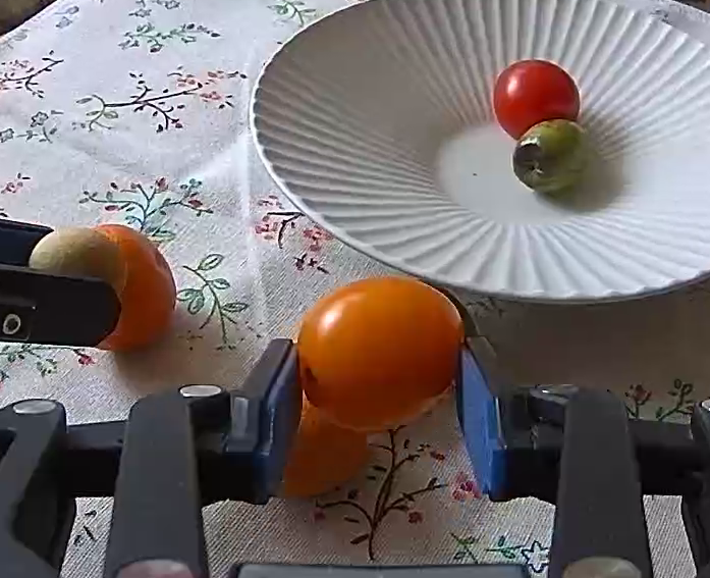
Input: Give me the direct distance from the surface at (679,16) to the surface at (123,471). Report lengths in centimetres.
Output: 43.3
Input: Locate a dark green fruit and estimate the distance from the camera (centimetres). If something is missing from the image, reply "not visible".
Output: (548,156), 27.7cm
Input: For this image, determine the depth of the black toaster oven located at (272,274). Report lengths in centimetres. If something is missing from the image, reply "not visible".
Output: not visible
Input: Where in the image can you see a red tomato? If something is missing from the image, reply "not visible".
Output: (537,96)
Input: How far away from the viewer does the surface at (342,127) sit (centimetres)?
Output: 29.3
Input: Locate an orange tomato with one point. If something is missing from the image, reply "not visible".
Output: (380,350)
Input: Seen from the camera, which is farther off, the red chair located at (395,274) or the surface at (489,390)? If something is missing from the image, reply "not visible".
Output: not visible
